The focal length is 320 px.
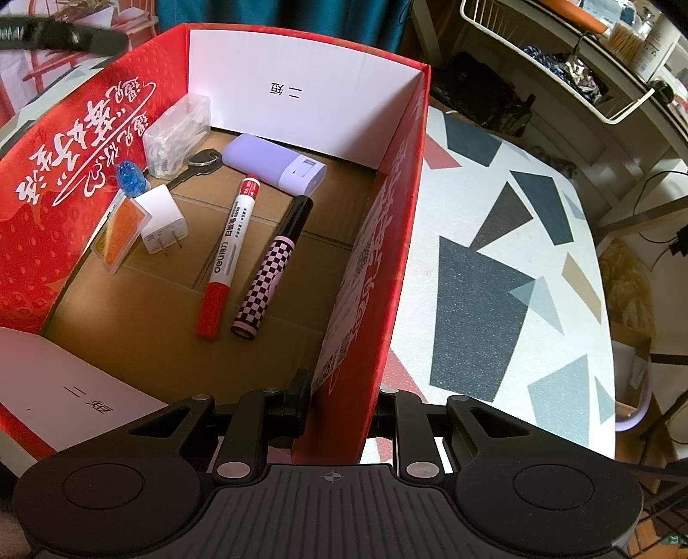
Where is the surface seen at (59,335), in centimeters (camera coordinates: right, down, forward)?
(-20.0, 2.6, 17.6)

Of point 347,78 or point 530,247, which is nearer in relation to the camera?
point 347,78

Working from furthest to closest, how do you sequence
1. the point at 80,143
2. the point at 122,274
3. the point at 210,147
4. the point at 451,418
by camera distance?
the point at 210,147, the point at 122,274, the point at 80,143, the point at 451,418

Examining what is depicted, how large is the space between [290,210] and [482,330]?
182 millimetres

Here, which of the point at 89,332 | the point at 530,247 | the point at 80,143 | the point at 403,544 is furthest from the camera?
the point at 530,247

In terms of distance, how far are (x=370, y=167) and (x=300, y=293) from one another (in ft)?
0.483

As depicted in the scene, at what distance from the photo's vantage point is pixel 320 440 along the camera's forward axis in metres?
0.102

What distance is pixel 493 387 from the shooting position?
0.224 metres

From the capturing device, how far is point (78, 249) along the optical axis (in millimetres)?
185

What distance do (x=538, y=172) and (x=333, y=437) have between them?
48.9cm

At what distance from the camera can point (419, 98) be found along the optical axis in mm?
170

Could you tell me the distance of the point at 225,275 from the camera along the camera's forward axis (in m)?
0.205

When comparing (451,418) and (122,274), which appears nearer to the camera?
(451,418)

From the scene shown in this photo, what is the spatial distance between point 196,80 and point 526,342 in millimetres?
386

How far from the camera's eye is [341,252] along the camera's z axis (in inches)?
9.51

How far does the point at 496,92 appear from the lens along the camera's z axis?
25.03 inches

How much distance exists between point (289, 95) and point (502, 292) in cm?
25.8

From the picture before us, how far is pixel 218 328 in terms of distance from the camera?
0.643ft

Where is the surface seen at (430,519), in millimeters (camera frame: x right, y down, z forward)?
(17, 37, 43)

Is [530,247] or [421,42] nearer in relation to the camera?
[530,247]

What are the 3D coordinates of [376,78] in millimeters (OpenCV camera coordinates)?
(39, -174, 207)

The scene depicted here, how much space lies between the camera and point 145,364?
18.3cm

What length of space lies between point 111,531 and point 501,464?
0.075m
